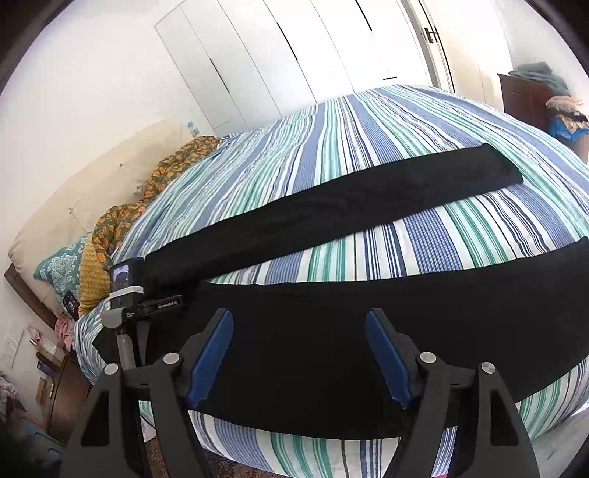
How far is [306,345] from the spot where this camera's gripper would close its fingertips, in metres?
0.085

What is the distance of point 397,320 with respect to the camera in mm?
181

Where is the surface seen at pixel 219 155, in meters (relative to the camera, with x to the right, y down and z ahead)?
(-0.484, -0.592, 1.236)

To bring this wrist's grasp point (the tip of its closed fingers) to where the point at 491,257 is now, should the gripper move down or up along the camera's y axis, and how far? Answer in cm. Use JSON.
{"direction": "up", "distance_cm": 3.0}

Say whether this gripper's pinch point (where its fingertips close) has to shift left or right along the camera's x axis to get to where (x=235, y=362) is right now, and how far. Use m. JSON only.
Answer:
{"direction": "left", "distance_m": 0.067}

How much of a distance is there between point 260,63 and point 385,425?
2.512m

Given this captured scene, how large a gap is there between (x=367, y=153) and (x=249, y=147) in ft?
2.665

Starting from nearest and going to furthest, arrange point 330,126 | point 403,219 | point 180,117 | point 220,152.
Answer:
point 403,219 < point 330,126 < point 220,152 < point 180,117

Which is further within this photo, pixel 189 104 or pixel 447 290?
pixel 189 104

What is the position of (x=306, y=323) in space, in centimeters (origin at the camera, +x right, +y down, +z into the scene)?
(0.8, 7.2, 21.8)

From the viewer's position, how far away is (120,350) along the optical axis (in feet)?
0.824

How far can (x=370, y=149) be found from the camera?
481 mm

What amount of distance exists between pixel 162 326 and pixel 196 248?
213 mm

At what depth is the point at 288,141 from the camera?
0.862 meters

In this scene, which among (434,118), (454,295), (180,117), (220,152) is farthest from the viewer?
(180,117)

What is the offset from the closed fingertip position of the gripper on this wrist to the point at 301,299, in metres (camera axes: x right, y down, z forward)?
(0.002, 0.017, 0.119)

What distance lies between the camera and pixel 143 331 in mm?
288

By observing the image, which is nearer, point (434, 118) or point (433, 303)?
point (433, 303)

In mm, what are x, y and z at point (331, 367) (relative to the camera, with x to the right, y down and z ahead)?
(28, 97, 169)

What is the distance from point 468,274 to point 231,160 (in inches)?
43.66

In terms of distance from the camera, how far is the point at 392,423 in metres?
0.113

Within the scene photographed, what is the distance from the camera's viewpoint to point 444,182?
0.292 meters

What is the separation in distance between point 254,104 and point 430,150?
2.161 meters

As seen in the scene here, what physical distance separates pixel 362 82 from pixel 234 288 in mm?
2279

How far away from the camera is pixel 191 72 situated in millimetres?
1640

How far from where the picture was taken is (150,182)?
100.8 cm

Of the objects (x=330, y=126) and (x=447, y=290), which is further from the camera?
(x=330, y=126)
